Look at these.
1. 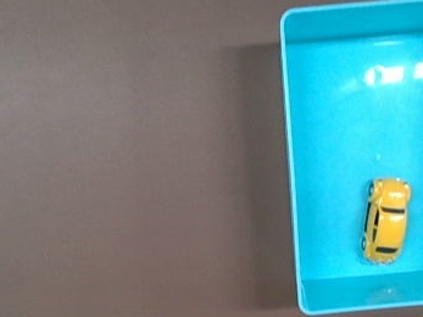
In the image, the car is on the right.
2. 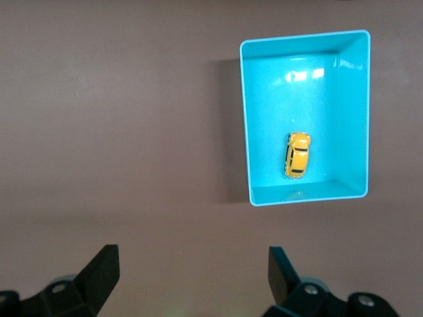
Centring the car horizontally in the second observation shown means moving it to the left.
